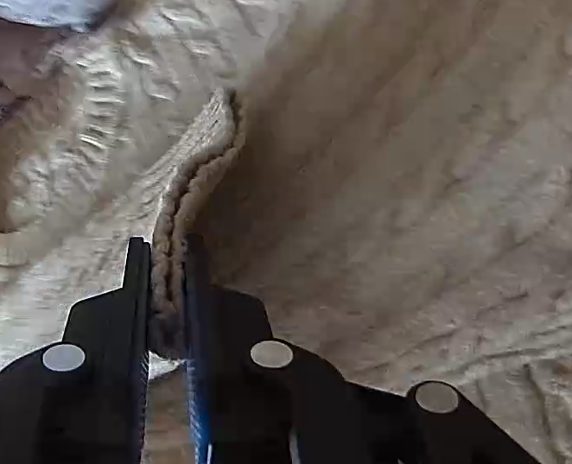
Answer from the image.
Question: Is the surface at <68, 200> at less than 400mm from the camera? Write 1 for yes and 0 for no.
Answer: 1

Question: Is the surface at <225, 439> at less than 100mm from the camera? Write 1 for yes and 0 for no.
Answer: 1

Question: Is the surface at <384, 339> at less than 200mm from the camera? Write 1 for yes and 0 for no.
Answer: 1

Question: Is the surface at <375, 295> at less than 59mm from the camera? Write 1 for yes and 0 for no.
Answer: 0

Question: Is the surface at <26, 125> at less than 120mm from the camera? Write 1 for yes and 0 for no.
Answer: 0

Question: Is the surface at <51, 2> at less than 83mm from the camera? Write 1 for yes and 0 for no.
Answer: 0

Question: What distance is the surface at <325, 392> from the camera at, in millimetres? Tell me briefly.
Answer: 78mm or so.

